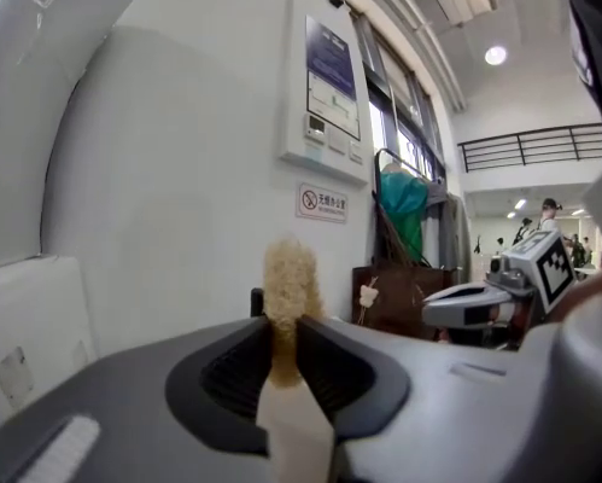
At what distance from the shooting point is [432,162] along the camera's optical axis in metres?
2.532

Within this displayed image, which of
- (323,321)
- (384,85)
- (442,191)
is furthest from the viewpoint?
(384,85)

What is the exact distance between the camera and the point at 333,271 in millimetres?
671

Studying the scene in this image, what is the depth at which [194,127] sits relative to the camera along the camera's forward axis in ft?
1.136

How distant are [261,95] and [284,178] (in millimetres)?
273

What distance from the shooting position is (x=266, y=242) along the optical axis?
498mm

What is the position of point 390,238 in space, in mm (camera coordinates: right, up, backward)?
(361, 10, -712)

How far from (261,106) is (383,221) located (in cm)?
61.6

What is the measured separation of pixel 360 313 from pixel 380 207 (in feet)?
1.426

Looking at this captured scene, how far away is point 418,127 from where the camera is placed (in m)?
1.959

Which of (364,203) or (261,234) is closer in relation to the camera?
(261,234)

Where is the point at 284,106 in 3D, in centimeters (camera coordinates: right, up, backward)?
(-4.4, 43.1, -49.7)

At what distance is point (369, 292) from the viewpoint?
658 millimetres

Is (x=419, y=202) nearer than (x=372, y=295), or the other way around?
(x=372, y=295)

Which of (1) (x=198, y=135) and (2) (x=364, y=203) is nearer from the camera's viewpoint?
(1) (x=198, y=135)

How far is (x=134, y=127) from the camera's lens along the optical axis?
0.255 metres

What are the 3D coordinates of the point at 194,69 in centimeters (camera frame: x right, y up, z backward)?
(-26.8, 46.2, -31.6)

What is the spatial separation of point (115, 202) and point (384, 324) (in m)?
0.854

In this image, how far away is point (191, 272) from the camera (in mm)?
371

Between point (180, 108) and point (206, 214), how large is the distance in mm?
277

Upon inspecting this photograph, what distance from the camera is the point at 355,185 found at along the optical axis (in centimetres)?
73.3

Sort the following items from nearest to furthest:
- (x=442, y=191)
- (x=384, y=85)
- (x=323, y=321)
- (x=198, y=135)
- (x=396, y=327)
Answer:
1. (x=323, y=321)
2. (x=198, y=135)
3. (x=396, y=327)
4. (x=442, y=191)
5. (x=384, y=85)

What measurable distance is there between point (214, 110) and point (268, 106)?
7.03 inches
